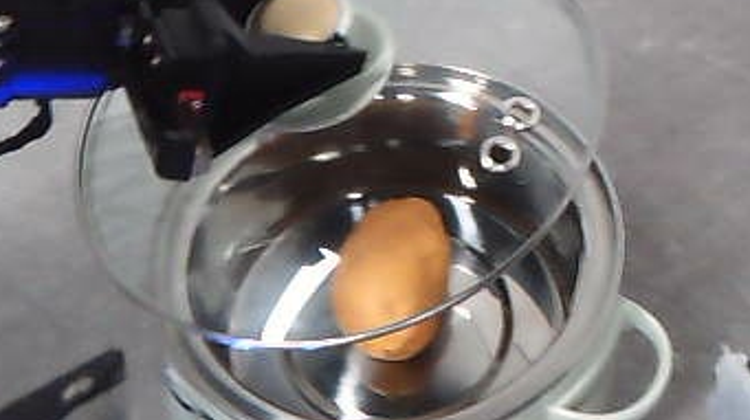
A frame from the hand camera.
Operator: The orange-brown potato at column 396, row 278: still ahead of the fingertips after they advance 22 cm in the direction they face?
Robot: yes
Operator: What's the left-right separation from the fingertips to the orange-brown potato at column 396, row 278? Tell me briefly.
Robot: Approximately 1.3 cm left.
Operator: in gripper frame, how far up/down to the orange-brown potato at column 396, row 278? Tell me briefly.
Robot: It's 16.0 cm down.
